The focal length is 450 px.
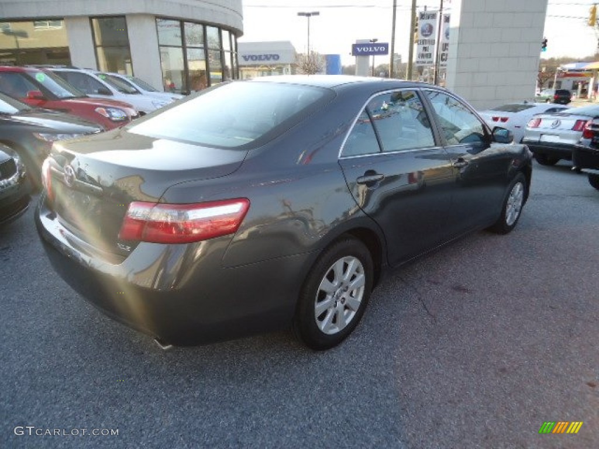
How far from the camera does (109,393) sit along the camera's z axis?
92.7 inches

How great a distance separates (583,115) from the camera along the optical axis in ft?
28.0

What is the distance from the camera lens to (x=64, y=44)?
19.7 meters

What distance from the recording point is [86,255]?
2.31 meters

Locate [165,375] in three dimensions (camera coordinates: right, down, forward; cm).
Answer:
(-74, 84, 250)

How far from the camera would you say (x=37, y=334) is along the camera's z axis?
2.84m

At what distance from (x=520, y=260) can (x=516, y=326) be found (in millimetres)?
1339

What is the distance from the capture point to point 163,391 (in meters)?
2.38

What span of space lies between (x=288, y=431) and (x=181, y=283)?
2.86ft

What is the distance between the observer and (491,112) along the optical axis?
40.2 feet

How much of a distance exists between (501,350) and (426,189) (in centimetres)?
117

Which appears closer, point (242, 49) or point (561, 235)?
point (561, 235)

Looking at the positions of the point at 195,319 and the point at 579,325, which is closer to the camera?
the point at 195,319

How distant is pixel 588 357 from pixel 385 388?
1336 millimetres

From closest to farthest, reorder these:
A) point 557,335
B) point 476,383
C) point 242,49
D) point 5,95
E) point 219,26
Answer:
1. point 476,383
2. point 557,335
3. point 5,95
4. point 219,26
5. point 242,49

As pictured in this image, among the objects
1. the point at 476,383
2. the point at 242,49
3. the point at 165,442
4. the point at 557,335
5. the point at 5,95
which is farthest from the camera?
the point at 242,49

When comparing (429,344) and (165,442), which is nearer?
(165,442)

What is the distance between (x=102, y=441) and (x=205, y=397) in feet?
1.67

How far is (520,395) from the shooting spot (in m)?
2.42

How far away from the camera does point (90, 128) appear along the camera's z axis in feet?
19.8

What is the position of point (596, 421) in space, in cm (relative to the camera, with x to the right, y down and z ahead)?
(148, 98, 226)

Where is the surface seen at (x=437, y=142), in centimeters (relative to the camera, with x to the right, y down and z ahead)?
(105, -62, 343)

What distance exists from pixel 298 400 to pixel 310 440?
0.27 metres
